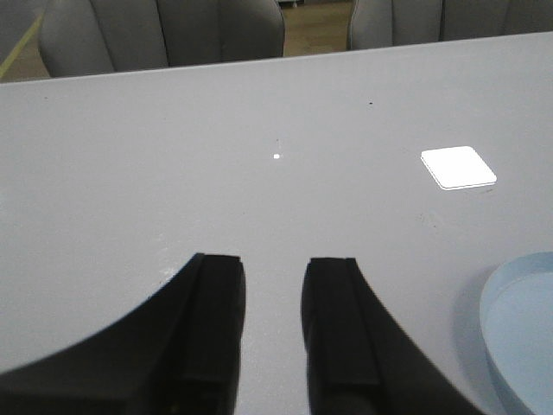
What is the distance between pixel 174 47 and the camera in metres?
0.982

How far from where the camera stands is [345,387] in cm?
7.2

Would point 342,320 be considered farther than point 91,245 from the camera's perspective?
No

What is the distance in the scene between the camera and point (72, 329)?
0.363 metres

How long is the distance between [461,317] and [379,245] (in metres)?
0.097

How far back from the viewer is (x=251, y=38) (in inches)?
36.48

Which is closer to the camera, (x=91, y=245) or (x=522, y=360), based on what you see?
(x=522, y=360)

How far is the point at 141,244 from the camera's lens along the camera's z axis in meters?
0.435

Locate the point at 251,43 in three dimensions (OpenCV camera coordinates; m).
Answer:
(-0.056, -0.317, 0.932)

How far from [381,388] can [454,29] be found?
3.403 feet

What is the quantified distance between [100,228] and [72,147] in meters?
0.176

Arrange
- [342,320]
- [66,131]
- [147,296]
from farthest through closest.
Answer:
1. [66,131]
2. [147,296]
3. [342,320]

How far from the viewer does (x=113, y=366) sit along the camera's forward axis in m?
0.067

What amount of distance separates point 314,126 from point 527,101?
318 mm

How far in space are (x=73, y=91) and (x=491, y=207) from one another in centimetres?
63.3

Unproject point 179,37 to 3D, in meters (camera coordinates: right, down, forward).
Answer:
(-0.223, -0.343, 0.971)

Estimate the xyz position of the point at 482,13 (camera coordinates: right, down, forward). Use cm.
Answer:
(44.3, -37.8, 92.3)

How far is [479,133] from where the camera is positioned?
22.29 inches

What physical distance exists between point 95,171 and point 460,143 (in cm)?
46.4

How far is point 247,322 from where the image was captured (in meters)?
0.363

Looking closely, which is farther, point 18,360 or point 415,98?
point 415,98

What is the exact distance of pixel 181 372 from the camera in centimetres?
7.5

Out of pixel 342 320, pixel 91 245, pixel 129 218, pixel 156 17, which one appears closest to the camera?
pixel 342 320
